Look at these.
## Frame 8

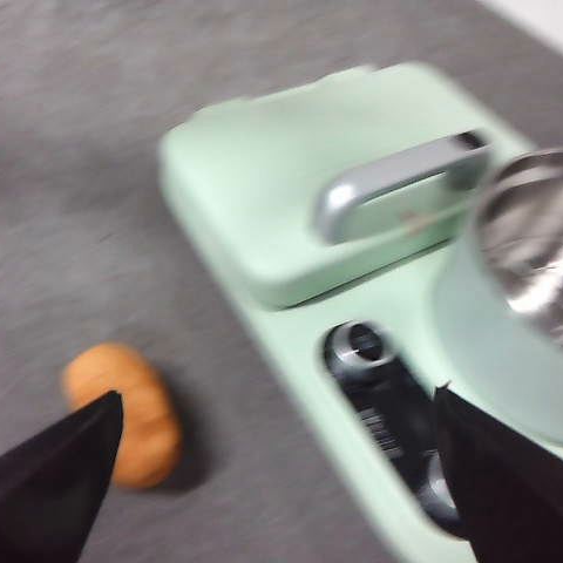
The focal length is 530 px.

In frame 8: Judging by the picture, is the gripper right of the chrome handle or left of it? left
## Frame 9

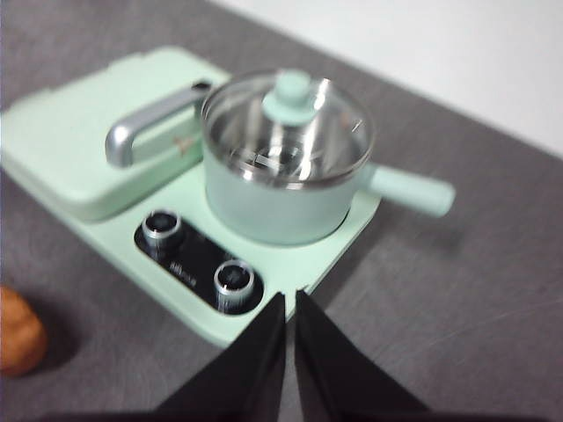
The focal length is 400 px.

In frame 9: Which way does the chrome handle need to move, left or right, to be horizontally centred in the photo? right
